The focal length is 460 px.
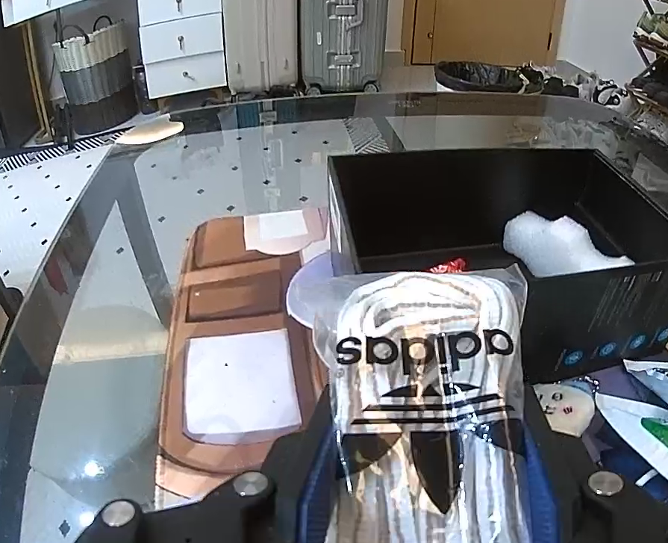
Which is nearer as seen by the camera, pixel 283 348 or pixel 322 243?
pixel 283 348

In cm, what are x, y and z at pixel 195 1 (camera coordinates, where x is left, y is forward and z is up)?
(59.2, 151.2, 102.6)

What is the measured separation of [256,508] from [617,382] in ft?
0.672

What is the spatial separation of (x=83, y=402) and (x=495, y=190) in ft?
0.875

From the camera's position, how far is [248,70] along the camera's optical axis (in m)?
1.723

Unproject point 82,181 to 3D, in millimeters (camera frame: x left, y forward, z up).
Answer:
(889, 1403, 302)

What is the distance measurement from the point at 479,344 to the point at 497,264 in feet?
0.577

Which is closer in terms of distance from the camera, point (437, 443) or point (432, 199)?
point (437, 443)

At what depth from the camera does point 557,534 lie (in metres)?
0.061

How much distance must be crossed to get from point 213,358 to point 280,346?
0.036 metres

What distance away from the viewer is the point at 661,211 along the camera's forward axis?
7.82 inches

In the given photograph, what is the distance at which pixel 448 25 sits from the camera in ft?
7.023

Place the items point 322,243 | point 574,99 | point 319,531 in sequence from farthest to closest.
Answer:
point 574,99 → point 322,243 → point 319,531

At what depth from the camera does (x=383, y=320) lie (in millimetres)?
116

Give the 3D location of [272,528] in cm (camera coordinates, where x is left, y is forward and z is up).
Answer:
(1.3, 7.2, -4.5)

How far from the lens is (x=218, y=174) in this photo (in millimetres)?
404

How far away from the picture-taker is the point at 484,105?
54.6cm

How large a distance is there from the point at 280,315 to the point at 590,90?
2101 mm

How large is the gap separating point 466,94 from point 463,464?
0.589m

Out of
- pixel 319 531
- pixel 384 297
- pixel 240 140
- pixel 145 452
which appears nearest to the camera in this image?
pixel 319 531

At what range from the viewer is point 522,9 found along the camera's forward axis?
2094 mm

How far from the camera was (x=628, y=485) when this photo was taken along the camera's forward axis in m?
0.064
